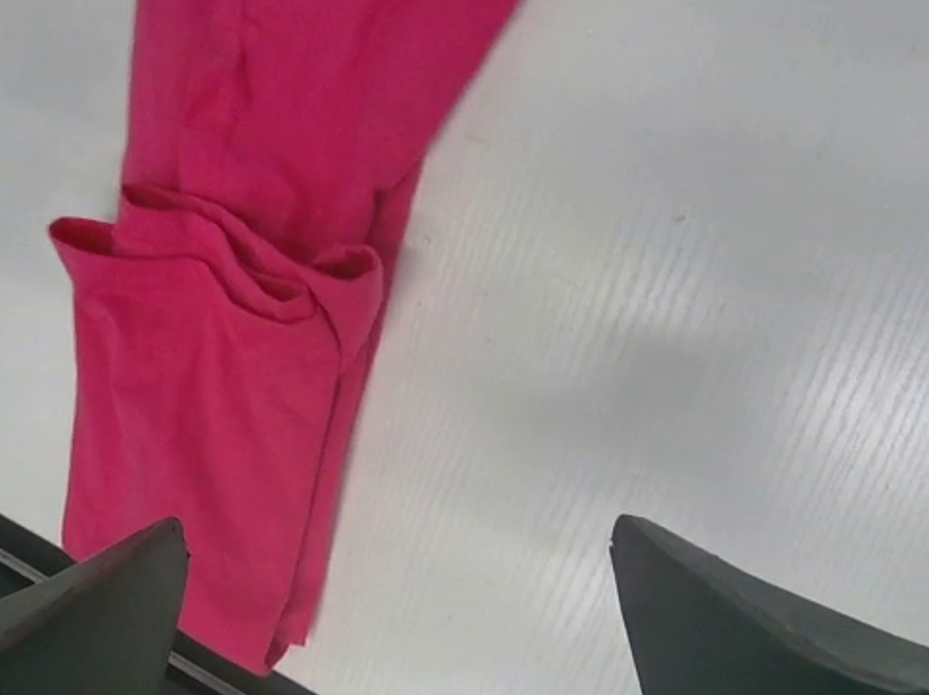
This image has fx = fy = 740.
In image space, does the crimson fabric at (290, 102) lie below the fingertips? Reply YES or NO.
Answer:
NO
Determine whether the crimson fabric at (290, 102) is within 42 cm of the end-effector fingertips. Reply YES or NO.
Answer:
YES
